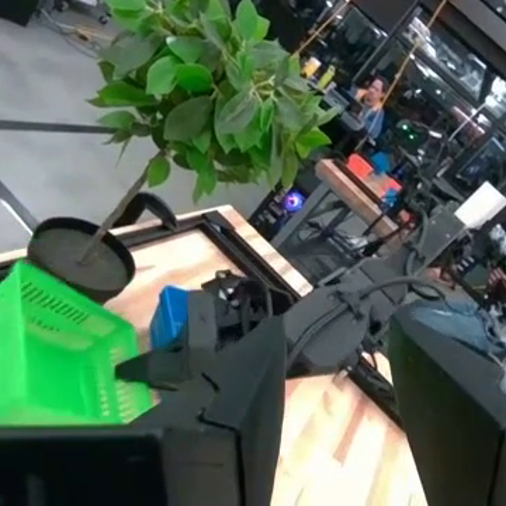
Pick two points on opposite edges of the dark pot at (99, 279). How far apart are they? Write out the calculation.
Actual size: about 12.0 cm
Edges: (37, 228), (128, 282)
Apparent size = sqrt((128 - 37)^2 + (282 - 228)^2) = 106 px
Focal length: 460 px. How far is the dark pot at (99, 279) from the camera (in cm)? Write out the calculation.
Distance = focal length * actual size / apparent size = 460 * 12.0 / 106 = 52.1 cm
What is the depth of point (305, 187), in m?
3.060
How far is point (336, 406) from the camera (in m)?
0.814
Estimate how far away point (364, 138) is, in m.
4.327
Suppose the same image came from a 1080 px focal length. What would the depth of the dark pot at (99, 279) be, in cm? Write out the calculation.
Distance = focal length * actual size / apparent size = 1080 * 12.0 / 106 = 122.3 cm
